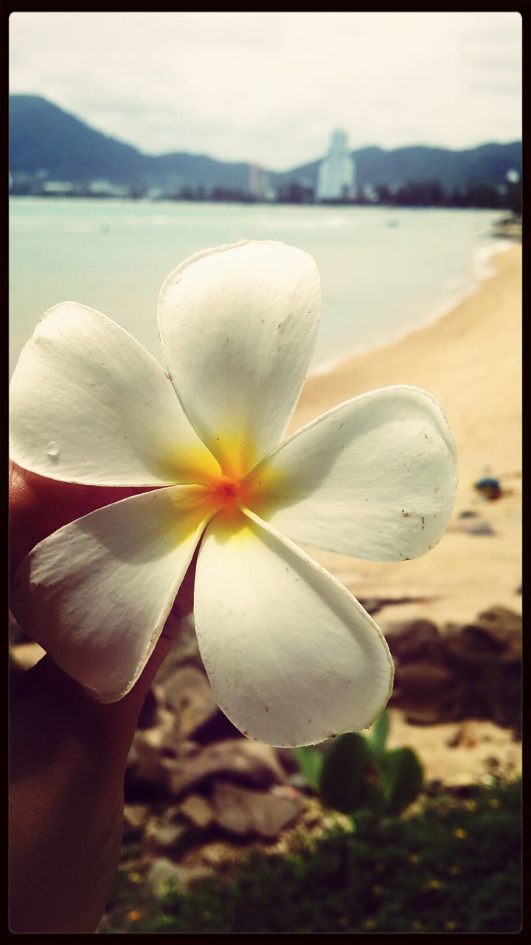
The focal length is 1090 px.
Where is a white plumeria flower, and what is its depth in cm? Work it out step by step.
Location: (222, 495)
Opposite edges: (161, 290), (320, 740)
Size in the image = √((320 − 161)² + (740 − 290)²) = 477 px
Actual size ≈ 7.5 cm
Depth = focal length × actual size / size in the image = 1090 × 7.5 / 477 = 17.1 cm
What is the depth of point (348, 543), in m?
0.170
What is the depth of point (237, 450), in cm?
17.4
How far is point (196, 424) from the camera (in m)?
0.174
